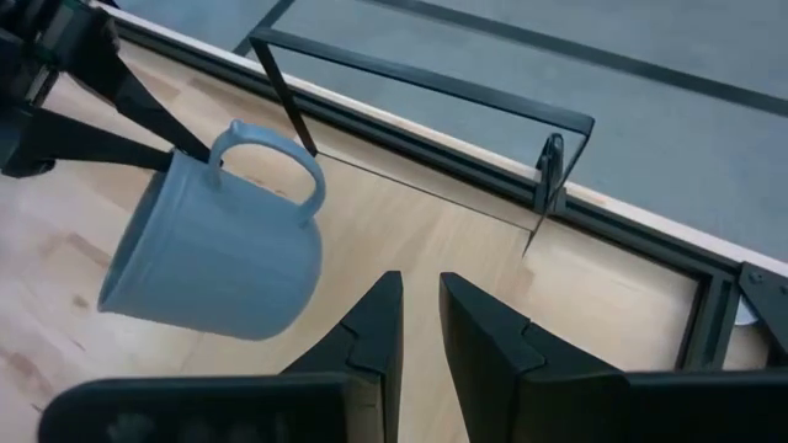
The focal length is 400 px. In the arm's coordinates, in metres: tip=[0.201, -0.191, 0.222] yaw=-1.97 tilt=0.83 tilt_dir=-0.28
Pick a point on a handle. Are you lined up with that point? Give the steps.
Handle: at (244, 133)
Going straight down, the gripper lands at: (444, 373)
Error right in the image: about -0.080 m
Error up in the image: about 0.081 m
Image right, in the arm's axes = (cos(yaw), sin(yaw)) = (cos(-1.97), sin(-1.97)) = (-0.389, -0.921)
Image up, in the arm's axes = (-sin(yaw), cos(yaw)) = (0.921, -0.389)
Move = error right * image right + error up * image up = -0.080 * (-0.389, -0.921) + 0.081 * (0.921, -0.389) = (0.106, 0.042) m
Target = tip + move = (0.201, -0.191) + (0.106, 0.042) = (0.307, -0.149) m
Distance to move = sqrt(0.106^2 + 0.042^2) = 0.114 m
Lined up (within 0.02 m)? 0.114 >= 0.02, so no
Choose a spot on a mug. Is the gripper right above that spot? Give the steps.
Mug: at (214, 272)
Going straight down, the gripper lands at: (444, 373)
Error right in the image: about -0.100 m
Error up in the image: about 0.027 m
Image right, in the arm's axes = (cos(yaw), sin(yaw)) = (cos(-1.97), sin(-1.97)) = (-0.389, -0.921)
Image up, in the arm's axes = (-sin(yaw), cos(yaw)) = (0.921, -0.389)
Move = error right * image right + error up * image up = -0.100 * (-0.389, -0.921) + 0.027 * (0.921, -0.389) = (0.064, 0.082) m
Target = tip + move = (0.201, -0.191) + (0.064, 0.082) = (0.265, -0.109) m
Distance to move = sqrt(0.064^2 + 0.082^2) = 0.104 m
Lined up (within 0.02 m)? 0.104 >= 0.02, so no
